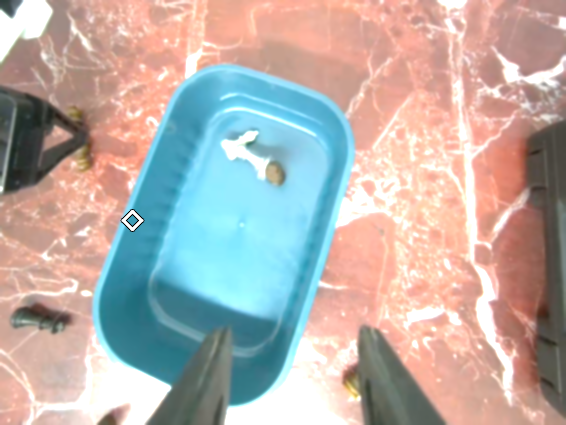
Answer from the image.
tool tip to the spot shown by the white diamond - 21.6 centimeters
